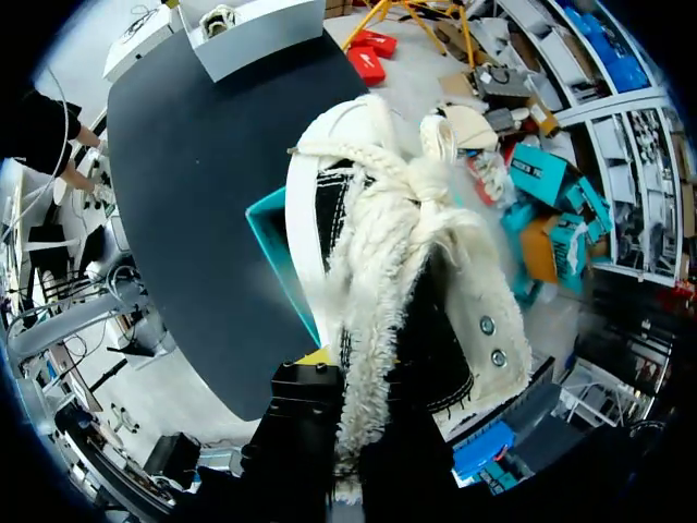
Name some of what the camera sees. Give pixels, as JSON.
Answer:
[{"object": "teal box wall", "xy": [285, 251]}, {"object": "black-and-white shoe", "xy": [403, 274]}]

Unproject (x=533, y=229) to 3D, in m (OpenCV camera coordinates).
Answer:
(1.060, -0.172, 1.019)

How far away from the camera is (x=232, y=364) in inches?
17.77

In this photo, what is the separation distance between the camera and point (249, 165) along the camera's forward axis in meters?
0.41

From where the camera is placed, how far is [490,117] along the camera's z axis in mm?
1038

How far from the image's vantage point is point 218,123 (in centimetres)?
37.7

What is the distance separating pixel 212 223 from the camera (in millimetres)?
408

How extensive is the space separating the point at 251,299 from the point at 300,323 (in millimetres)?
114

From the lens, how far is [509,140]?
113.7cm

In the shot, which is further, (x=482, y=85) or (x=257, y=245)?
(x=482, y=85)

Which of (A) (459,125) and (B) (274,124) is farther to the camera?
(A) (459,125)

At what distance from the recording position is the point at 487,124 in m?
1.01

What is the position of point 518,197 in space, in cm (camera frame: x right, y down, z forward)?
(110.5, -40.2, 117.6)

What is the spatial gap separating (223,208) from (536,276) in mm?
1555

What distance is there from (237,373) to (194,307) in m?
0.19

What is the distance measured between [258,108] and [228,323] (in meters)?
0.47

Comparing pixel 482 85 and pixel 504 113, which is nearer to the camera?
pixel 482 85

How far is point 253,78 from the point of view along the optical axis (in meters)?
0.37
